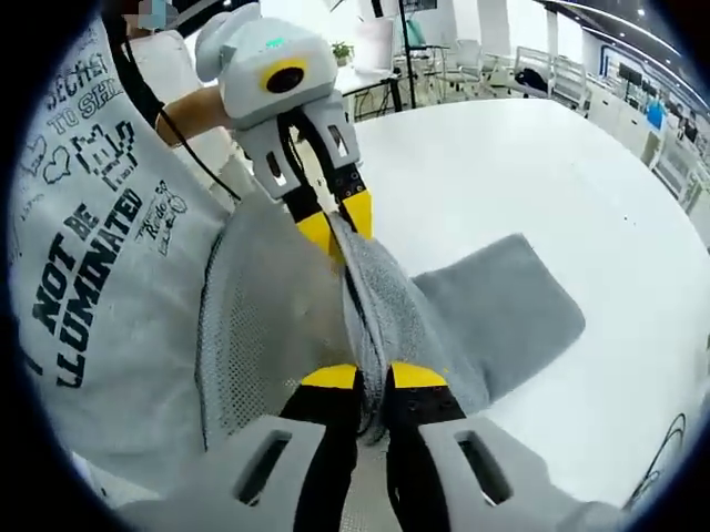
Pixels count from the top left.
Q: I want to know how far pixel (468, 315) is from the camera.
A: Pixel (468, 315) has a depth from the camera of 26.8 cm.
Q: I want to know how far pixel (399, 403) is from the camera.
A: Pixel (399, 403) has a depth from the camera of 7.1 cm.
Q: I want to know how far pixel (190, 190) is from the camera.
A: Pixel (190, 190) has a depth from the camera of 18.3 cm.
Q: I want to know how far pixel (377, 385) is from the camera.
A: Pixel (377, 385) has a depth from the camera of 9.5 cm.
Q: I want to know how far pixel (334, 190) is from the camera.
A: Pixel (334, 190) has a depth from the camera of 16.8 cm.
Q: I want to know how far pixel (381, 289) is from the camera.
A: Pixel (381, 289) has a depth from the camera of 14.4 cm.
